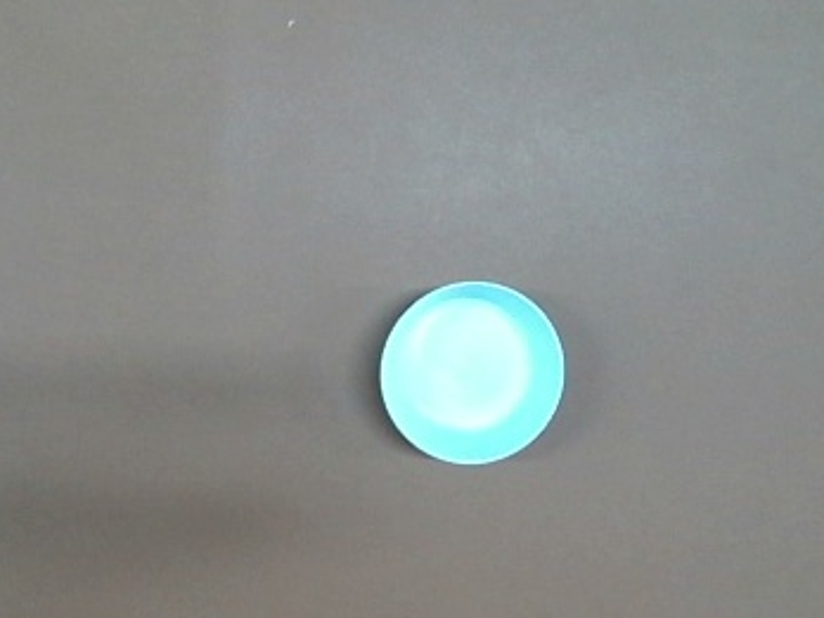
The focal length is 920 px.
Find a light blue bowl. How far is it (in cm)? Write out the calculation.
Position in the image: (470, 365)
Endpoints: (382, 372), (562, 372)
Size in pixels = 562 - 382 = 180 px
Real size ≈ 12.1 cm
Distance from the camera = focal length × real size / size in pixels = 920 × 12.1 / 180 = 61.8 cm
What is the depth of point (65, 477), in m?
0.66
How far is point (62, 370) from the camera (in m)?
0.64
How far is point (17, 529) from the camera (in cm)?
66.7
